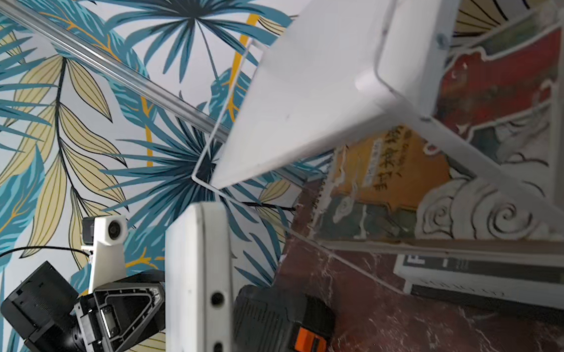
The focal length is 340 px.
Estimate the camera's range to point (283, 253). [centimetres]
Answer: Its depth is about 90.1 centimetres.
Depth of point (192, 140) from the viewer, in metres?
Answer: Close to 0.893 metres.
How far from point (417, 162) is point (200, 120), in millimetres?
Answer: ~653 millimetres
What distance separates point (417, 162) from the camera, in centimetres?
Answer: I'd say 35.5 centimetres.
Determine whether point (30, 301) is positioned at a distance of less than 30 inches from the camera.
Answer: yes
